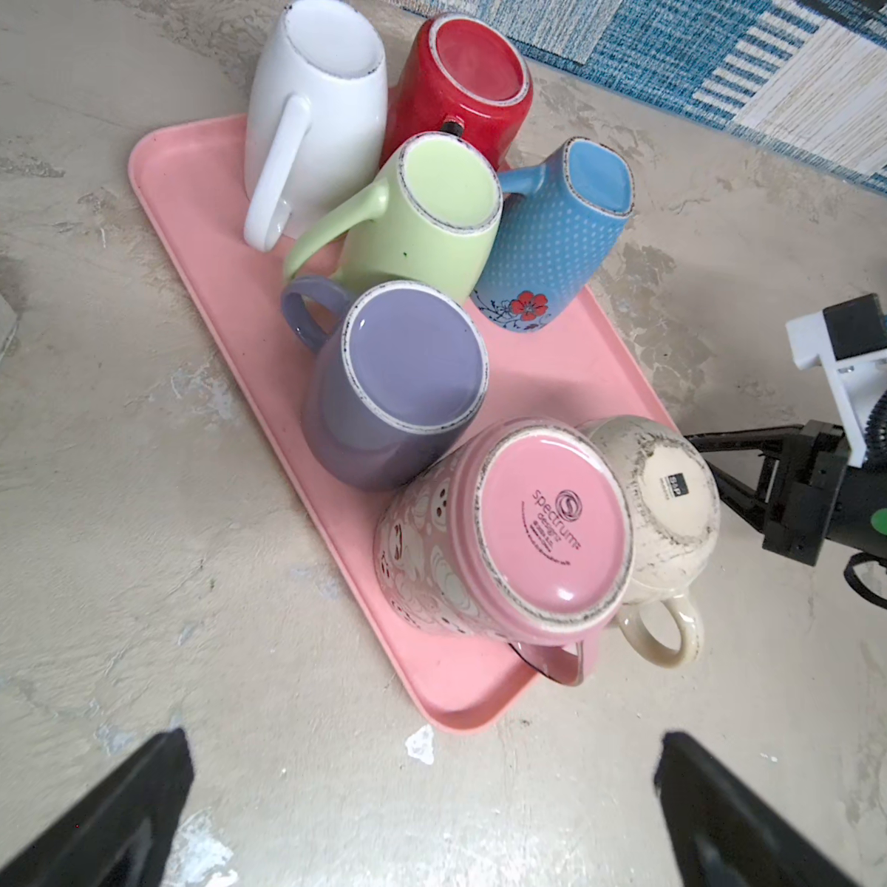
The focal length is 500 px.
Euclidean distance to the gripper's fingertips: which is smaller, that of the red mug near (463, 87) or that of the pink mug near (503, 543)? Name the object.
The pink mug.
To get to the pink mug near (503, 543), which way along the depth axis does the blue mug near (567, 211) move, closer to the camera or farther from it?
Closer.
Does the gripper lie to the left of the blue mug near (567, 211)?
Yes.
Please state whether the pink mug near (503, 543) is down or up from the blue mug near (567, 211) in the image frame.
Down.
